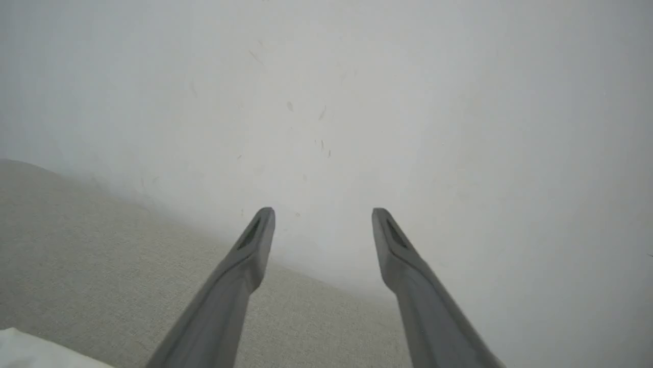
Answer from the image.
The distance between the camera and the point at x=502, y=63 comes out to 15.0 in.
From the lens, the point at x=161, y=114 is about 20.6 in away.
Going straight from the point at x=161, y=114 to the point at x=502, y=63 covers 25.0 in.
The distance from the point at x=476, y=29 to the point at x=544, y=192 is 11.6 in.
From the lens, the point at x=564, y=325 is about 19.4 in away.
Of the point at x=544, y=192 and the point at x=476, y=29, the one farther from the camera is the point at x=544, y=192.
